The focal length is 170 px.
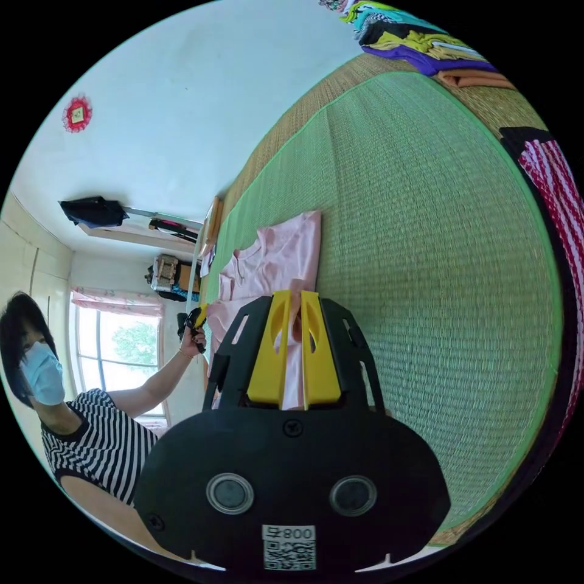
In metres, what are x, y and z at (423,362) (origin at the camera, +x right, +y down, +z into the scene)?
(0.144, 0.072, 0.152)

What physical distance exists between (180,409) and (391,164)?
5.380 metres

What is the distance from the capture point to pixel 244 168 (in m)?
0.966

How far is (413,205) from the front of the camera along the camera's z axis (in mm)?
174

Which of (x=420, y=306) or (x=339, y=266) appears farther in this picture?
(x=339, y=266)

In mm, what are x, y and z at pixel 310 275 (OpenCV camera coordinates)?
(27, -41, 305)

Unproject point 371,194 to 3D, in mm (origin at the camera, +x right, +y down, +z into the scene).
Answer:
(121, -164, 228)

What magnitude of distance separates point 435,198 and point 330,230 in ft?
0.603

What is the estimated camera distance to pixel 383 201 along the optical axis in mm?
211

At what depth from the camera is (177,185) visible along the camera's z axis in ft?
3.601

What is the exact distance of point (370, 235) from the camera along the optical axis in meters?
0.228

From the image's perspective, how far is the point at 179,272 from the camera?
3.108 metres

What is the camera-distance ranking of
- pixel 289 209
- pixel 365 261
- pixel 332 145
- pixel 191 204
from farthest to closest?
pixel 191 204, pixel 289 209, pixel 332 145, pixel 365 261

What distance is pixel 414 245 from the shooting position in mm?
175

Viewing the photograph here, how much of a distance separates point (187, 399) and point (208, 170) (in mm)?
4795

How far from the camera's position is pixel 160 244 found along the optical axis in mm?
2490

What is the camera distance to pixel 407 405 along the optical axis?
0.502 feet

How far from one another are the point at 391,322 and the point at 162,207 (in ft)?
7.251

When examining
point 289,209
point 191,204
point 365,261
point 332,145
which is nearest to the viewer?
point 365,261

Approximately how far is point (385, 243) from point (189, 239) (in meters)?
2.395

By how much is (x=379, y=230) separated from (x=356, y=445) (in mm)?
249

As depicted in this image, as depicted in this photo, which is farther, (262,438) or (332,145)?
(332,145)

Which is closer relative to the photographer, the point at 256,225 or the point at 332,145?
the point at 332,145
